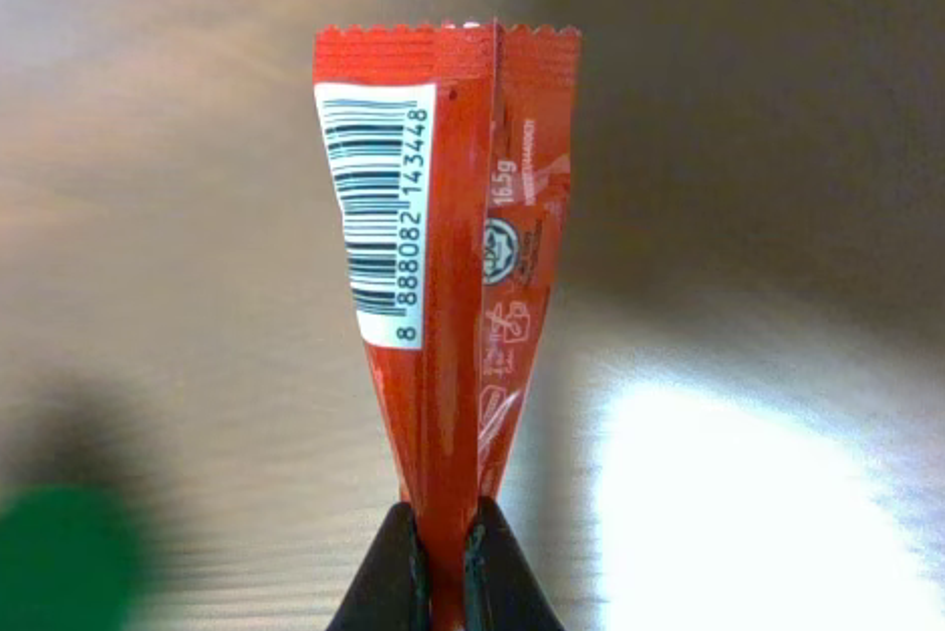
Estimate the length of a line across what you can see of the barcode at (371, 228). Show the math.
Real size ≈ 3.1 cm
Endpoints: (369, 341), (375, 87)
Size in pixels = √((375 - 369)² + (341 - 87)²) = 254 px
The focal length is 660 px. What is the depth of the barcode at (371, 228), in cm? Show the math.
Distance from the camera = focal length · real size / size in pixels = 660 · 3.1 / 254 = 8.1 cm
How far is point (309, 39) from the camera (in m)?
0.14
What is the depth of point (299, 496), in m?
0.17
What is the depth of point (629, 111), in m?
0.12
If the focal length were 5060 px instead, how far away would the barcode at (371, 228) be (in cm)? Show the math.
Distance from the camera = focal length · real size / size in pixels = 5060 · 3.1 / 254 = 61.8 cm
